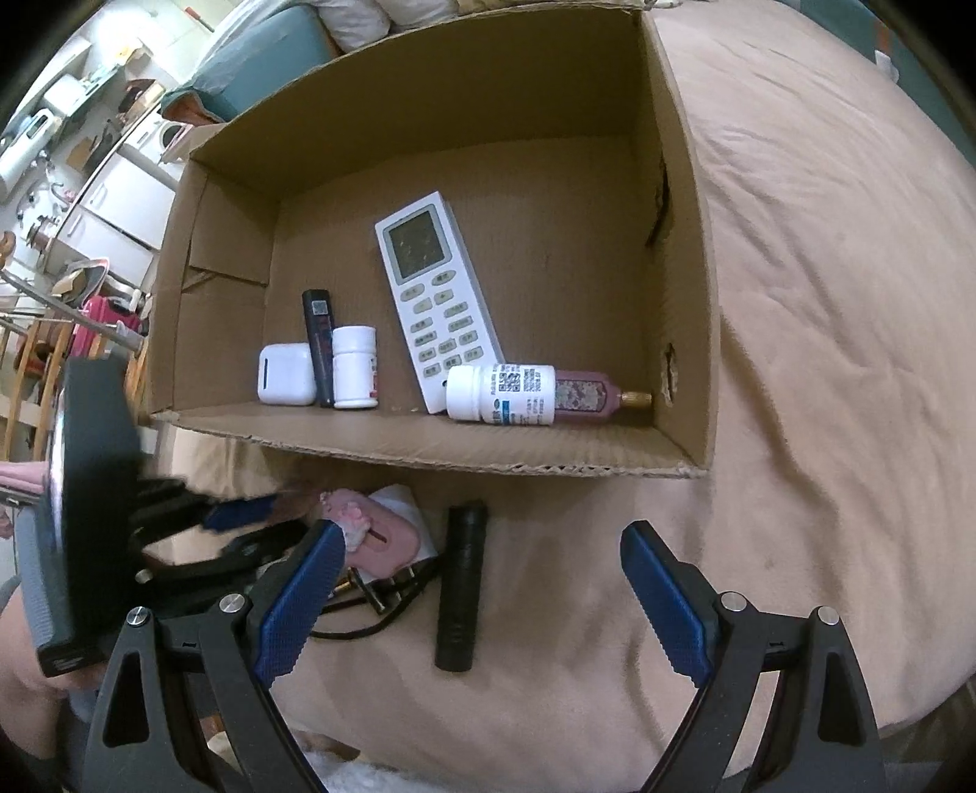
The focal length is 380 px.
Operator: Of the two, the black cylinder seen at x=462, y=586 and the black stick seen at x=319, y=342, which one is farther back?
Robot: It's the black stick.
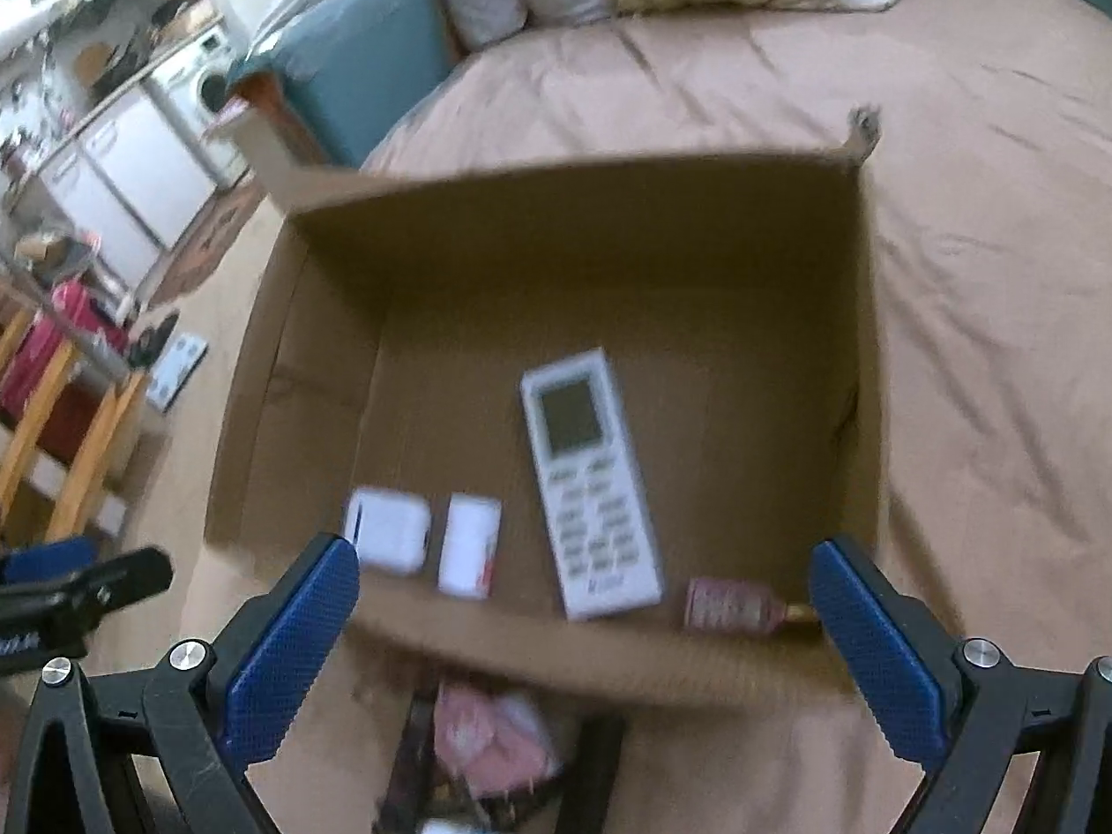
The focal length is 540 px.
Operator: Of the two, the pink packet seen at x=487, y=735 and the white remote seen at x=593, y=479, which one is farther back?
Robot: It's the white remote.
